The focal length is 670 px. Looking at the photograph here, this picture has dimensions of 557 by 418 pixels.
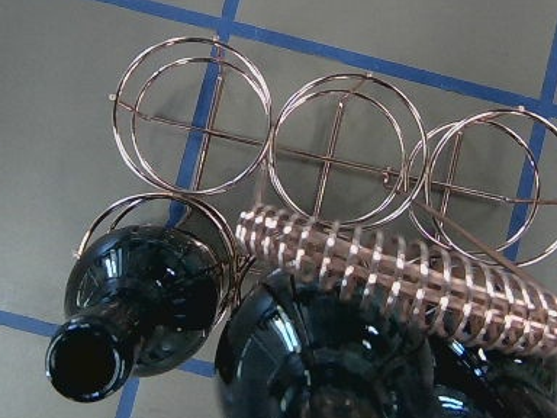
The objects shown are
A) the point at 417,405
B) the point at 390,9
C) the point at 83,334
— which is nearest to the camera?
the point at 417,405

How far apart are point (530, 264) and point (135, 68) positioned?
0.315m

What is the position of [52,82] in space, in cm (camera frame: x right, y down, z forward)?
(-16.1, -9.1, 47.5)

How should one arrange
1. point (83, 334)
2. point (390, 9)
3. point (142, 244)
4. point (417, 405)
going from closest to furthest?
point (417, 405) → point (83, 334) → point (142, 244) → point (390, 9)

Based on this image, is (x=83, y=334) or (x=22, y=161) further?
(x=22, y=161)

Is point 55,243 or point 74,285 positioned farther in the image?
point 55,243

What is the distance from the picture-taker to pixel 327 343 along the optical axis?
188mm

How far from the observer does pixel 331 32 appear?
476 millimetres

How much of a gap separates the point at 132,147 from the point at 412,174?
20.1 cm

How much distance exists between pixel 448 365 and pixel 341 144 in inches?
7.89

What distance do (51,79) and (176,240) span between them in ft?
0.720

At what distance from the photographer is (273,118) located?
1.565 ft

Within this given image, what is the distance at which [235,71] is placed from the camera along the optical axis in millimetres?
477

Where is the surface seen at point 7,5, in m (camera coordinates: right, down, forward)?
(-0.193, -0.145, 0.472)

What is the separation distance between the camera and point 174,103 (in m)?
0.477

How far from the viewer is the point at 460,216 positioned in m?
0.482

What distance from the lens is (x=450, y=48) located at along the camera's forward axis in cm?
47.8

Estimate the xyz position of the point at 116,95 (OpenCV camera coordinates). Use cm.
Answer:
(-11.3, -8.0, 46.7)

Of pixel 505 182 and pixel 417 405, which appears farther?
pixel 505 182

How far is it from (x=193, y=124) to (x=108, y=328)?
0.272 metres

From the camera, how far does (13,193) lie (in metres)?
0.478

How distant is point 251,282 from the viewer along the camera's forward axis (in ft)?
1.343
